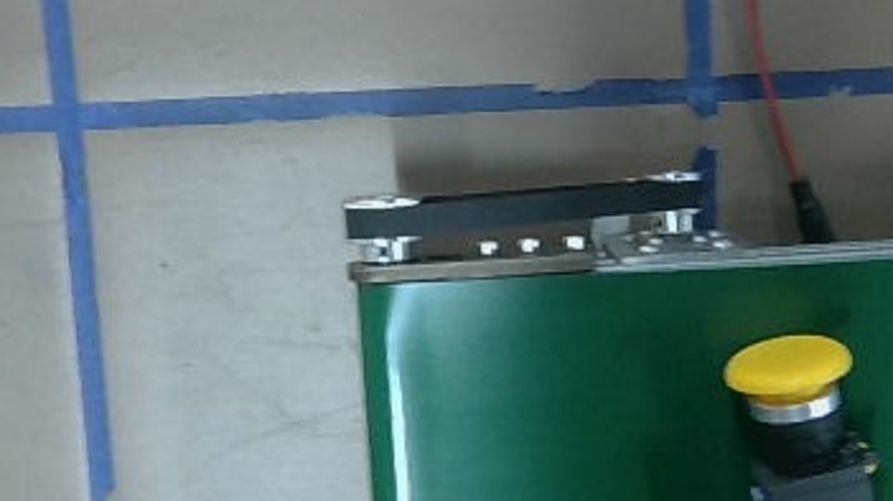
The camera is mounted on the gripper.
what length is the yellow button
3.8 cm
